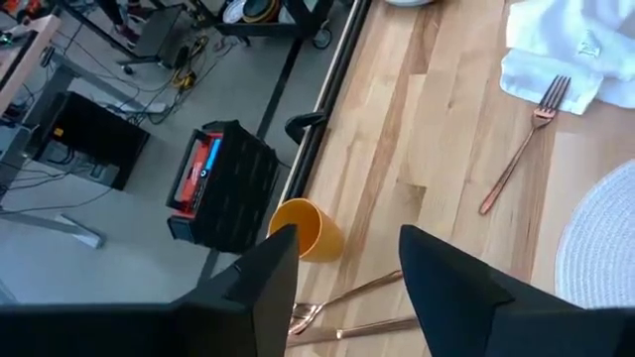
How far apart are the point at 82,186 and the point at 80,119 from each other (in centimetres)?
70.5

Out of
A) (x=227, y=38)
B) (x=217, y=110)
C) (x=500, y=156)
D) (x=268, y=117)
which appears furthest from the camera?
(x=227, y=38)

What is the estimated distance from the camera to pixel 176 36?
257.3 centimetres

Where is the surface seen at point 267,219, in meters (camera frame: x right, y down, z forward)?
(-0.257, 0.186, 1.559)

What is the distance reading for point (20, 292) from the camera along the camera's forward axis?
2.408m

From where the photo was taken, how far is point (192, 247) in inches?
69.62

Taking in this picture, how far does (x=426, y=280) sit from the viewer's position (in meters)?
0.085

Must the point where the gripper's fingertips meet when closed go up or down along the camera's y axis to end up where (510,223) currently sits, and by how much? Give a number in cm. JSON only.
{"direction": "down", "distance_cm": 3.3}

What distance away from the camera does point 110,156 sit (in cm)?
217.3

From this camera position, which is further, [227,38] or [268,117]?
[227,38]

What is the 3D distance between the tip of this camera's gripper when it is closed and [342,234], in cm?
37.8

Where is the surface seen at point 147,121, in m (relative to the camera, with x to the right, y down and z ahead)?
(-1.339, -0.463, 2.470)

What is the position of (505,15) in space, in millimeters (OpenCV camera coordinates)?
(290, -260, 498)

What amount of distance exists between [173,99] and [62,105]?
67.0 centimetres

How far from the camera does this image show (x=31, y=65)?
1686mm

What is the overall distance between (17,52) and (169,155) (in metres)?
0.920

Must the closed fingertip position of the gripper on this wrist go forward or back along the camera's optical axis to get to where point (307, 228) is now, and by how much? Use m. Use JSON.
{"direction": "forward", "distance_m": 0.355}

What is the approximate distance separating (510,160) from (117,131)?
243.0cm

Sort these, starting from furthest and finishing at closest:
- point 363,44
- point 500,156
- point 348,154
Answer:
point 363,44, point 348,154, point 500,156

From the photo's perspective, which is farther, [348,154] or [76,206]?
[76,206]

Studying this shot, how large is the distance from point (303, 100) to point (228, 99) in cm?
60.3

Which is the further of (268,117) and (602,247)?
(268,117)

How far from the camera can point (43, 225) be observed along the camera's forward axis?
2.136 metres

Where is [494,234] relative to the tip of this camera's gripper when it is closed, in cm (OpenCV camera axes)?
(20.5, 4.7, 28.5)

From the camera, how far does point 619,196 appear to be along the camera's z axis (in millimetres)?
351

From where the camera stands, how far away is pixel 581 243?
35.2cm

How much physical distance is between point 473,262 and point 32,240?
3516mm
